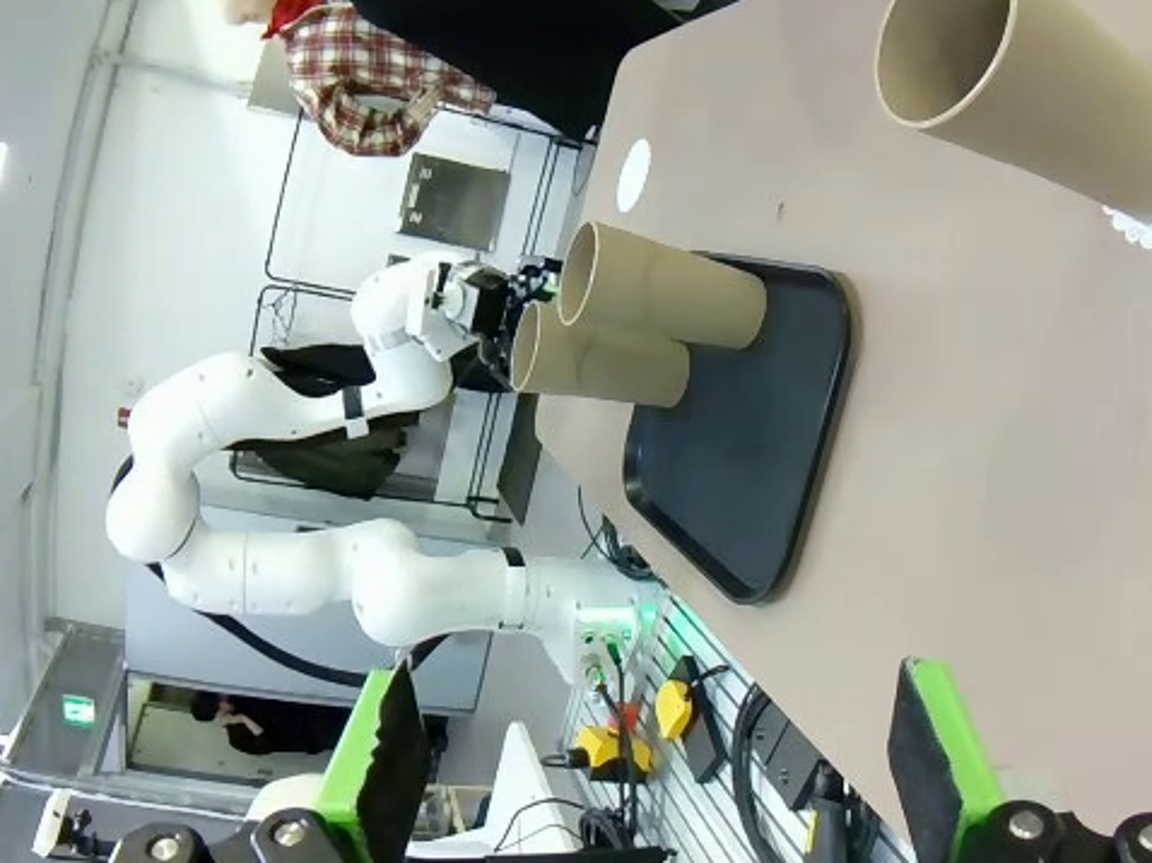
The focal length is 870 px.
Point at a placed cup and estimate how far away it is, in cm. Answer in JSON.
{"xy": [627, 280], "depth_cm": 65.6}
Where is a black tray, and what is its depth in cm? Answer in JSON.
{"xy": [724, 466], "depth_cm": 74.6}
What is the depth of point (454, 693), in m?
4.659
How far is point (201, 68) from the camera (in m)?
3.726
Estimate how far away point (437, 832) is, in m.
3.413
